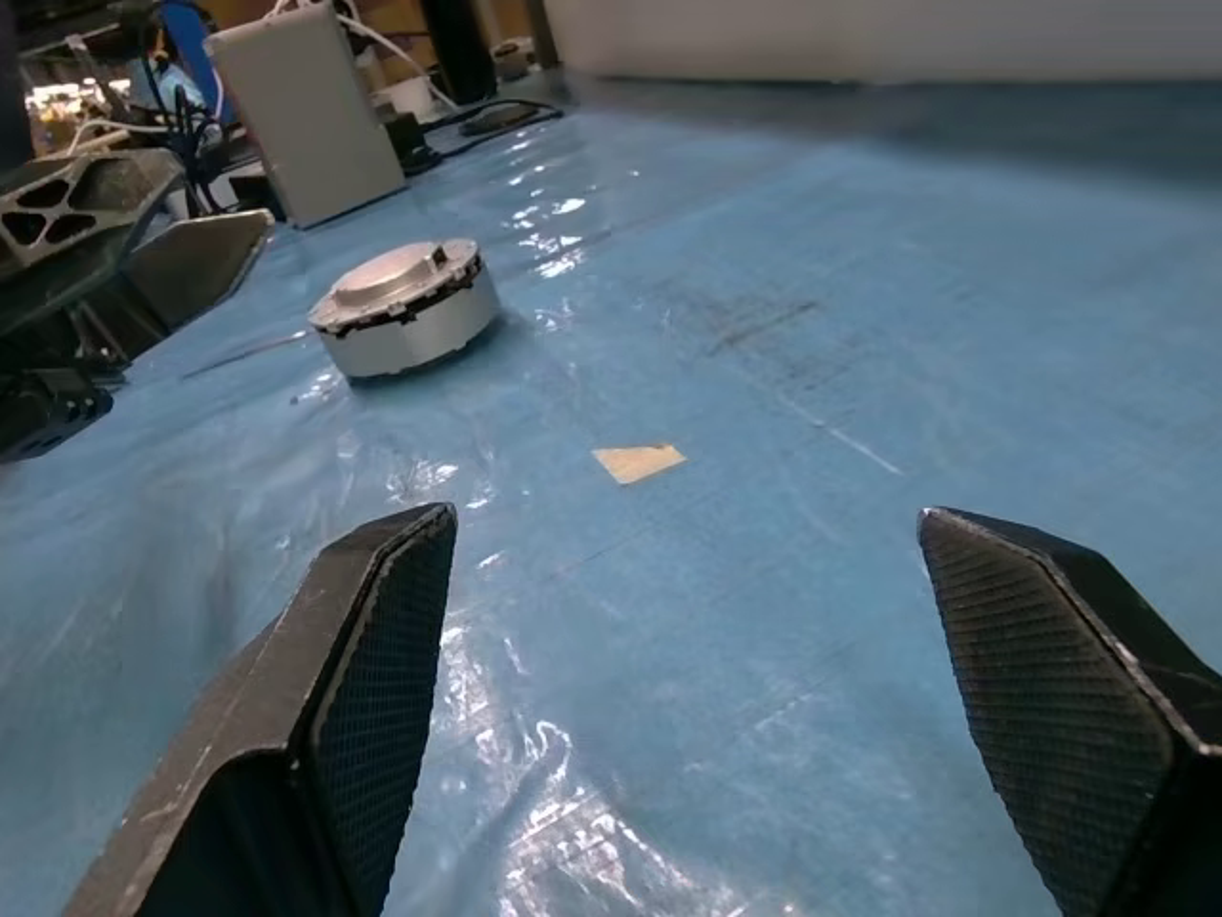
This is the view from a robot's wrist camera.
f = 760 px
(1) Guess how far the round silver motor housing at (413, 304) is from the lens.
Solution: About 340mm.
